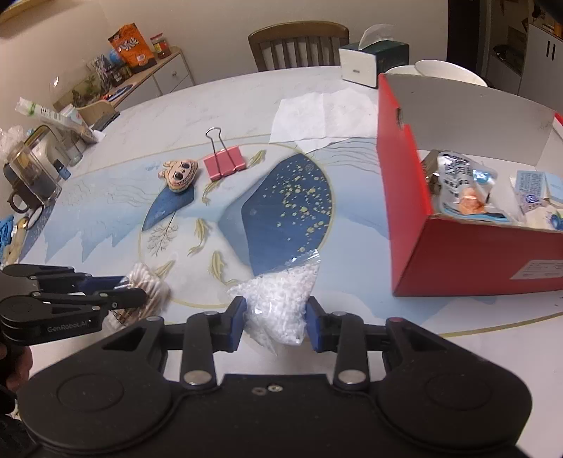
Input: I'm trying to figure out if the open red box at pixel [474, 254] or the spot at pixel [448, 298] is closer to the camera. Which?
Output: open red box at pixel [474, 254]
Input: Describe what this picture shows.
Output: A black robot gripper has a crinkly plastic-wrapped item between its fingers over a table with a blue and white patterned covering, a red box, a binder clip and a small animal-face object, while another gripper holds a wrapped item at the left.
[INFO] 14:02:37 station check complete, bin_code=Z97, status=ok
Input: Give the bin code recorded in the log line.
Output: Z97
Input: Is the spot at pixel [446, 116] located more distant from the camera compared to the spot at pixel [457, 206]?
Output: Yes
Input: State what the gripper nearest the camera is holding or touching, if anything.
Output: A crinkly, clear and white plastic-wrapped item is between its fingers, and it seems to be gripping it.
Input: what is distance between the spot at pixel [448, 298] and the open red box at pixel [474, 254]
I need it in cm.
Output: 7.9
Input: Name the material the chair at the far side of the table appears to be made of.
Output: Wood
